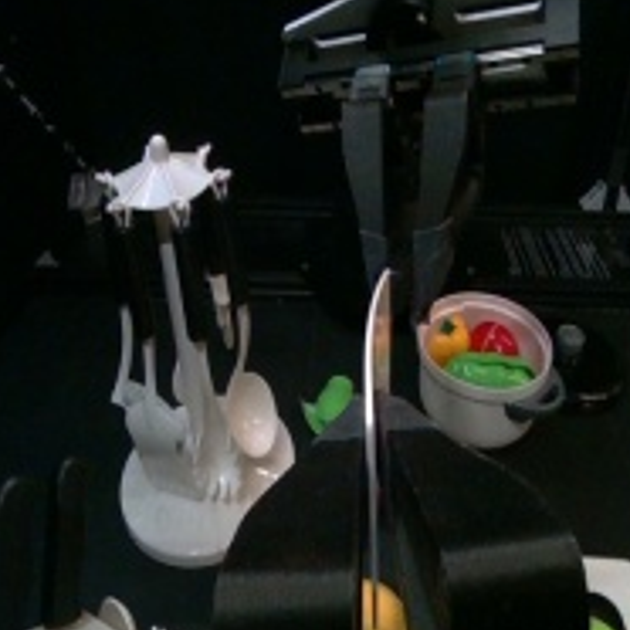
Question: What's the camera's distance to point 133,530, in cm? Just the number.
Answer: 37.7

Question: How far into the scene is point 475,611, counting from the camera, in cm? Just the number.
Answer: 6.8

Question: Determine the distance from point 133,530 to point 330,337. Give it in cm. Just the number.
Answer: 23.6

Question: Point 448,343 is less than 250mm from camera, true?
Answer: no

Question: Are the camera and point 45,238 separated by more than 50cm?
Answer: yes

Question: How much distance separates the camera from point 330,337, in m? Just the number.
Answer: 0.540

